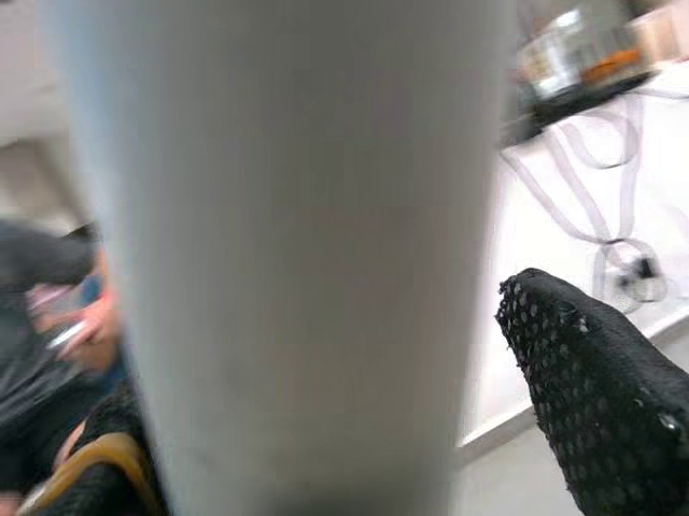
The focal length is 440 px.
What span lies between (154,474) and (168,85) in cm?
5.4

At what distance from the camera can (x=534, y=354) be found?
81 mm

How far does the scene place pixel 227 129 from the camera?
0.04 m

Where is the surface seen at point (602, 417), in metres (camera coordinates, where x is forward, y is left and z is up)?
(0.063, -0.038, -0.024)

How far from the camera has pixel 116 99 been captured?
60mm

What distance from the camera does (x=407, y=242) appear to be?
0.05 meters

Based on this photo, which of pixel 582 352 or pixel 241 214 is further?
pixel 582 352

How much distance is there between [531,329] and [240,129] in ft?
0.23

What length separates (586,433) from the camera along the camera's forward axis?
65mm

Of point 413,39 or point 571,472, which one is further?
point 571,472

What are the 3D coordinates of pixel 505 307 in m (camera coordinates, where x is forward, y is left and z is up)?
(0.099, -0.037, -0.012)

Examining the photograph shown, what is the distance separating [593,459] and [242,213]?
0.06 metres

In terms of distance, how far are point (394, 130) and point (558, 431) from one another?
60 millimetres

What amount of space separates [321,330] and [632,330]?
0.06 m

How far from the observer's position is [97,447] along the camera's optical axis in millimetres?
62

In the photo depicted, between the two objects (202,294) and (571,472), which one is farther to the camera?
(571,472)

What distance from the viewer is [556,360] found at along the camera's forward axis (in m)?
0.07

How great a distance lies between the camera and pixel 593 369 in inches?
2.64

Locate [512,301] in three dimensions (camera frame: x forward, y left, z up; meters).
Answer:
(0.095, -0.037, -0.010)

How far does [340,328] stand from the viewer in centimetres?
4.7
